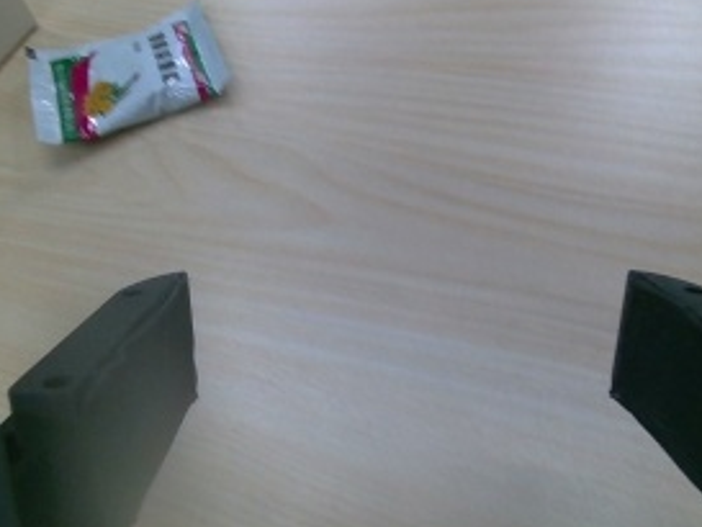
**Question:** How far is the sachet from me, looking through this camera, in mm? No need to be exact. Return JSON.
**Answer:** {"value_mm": 239}

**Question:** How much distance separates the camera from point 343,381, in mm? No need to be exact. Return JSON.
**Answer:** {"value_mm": 167}

